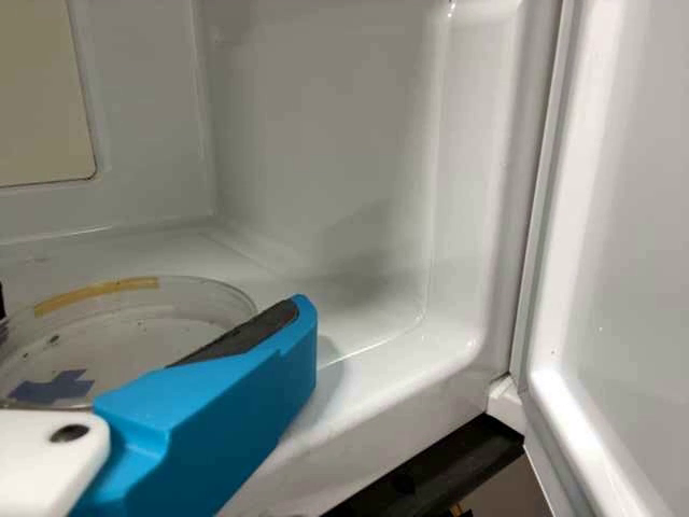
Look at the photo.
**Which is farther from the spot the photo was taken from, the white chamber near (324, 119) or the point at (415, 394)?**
white chamber near (324, 119)

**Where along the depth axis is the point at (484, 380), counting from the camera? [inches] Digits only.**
7.6

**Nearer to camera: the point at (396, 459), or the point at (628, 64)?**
point at (628, 64)

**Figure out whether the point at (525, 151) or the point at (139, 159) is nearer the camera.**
point at (525, 151)

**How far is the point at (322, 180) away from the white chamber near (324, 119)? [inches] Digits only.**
1.2

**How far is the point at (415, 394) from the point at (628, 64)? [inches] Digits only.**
4.8

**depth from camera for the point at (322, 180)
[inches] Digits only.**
10.1

